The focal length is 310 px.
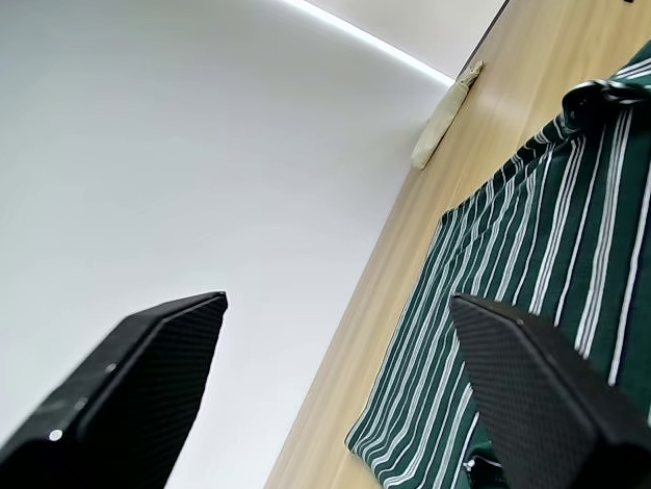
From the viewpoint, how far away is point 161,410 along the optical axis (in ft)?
0.215

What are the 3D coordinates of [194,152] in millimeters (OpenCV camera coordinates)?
(-292, -205, 726)

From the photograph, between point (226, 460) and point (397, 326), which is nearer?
point (397, 326)

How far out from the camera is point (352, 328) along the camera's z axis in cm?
58.8

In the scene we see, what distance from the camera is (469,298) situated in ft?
0.289

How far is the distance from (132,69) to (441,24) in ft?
2.586

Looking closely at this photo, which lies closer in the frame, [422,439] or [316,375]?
[422,439]

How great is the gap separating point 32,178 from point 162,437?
0.812 meters

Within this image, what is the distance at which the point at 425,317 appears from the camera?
335 mm

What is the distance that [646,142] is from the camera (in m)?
0.162

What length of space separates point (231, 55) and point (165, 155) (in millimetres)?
318

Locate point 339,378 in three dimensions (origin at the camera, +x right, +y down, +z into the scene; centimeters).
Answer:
(2.4, 22.5, 51.5)

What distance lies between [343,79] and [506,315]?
0.926m

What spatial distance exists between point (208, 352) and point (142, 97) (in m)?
0.837

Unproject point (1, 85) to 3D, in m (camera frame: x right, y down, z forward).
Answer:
(-0.698, -0.342, 0.689)

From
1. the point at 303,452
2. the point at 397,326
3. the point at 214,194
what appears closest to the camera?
the point at 397,326

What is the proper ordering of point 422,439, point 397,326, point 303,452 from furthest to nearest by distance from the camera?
1. point 303,452
2. point 397,326
3. point 422,439

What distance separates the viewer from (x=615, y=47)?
251 millimetres

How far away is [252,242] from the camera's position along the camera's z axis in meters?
0.696

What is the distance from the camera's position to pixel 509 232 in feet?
0.836

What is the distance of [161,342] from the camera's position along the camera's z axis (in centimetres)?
6.6

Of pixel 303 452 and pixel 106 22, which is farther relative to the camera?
pixel 106 22

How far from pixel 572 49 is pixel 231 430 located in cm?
75.1
